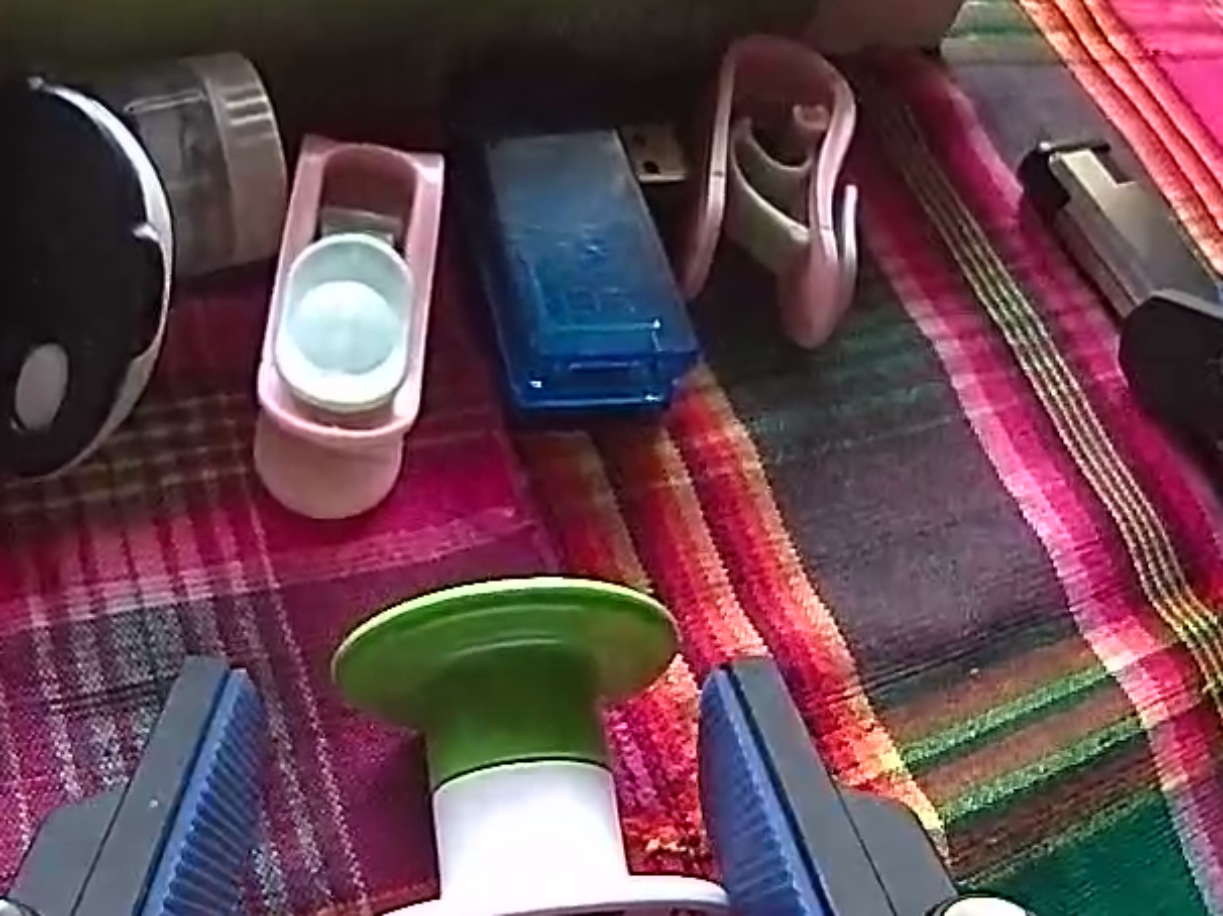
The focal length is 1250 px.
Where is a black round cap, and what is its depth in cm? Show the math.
Pixel: (37, 271)
Endpoints: (5, 472), (70, 88)
Span in pixels = sqrt((70 - 5)^2 + (472 - 88)^2) = 389 px
Physical span: about 4.4 cm
Distance = focal length * physical span / span in pixels = 1250 * 4.4 / 389 = 14.1 cm
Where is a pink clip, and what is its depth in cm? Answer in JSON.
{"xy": [350, 319], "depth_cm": 13.5}
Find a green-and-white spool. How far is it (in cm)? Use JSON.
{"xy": [515, 773], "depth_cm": 10.5}
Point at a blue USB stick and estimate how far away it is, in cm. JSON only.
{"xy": [576, 271], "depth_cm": 15.4}
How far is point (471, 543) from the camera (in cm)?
14.5
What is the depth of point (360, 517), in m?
0.145
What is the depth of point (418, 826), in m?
0.124
